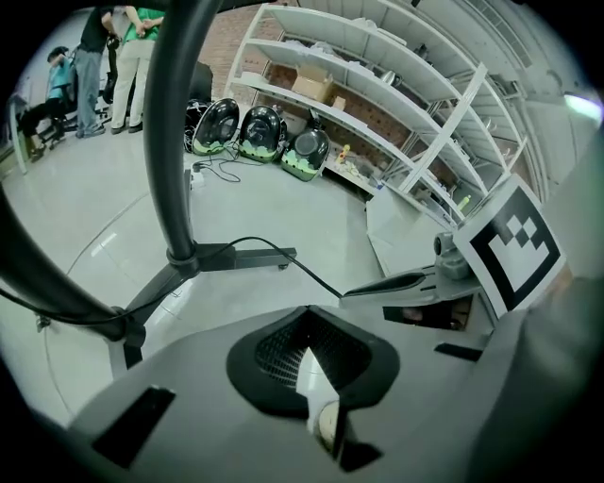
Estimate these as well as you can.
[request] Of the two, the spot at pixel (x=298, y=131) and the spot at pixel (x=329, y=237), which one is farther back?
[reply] The spot at pixel (x=298, y=131) is deeper.
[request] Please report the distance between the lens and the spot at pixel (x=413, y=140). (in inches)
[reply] 52.5 inches from the camera.
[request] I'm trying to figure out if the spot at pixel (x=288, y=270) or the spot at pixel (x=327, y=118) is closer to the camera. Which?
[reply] the spot at pixel (x=288, y=270)
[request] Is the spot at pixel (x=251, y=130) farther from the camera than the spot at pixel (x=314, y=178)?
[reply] no
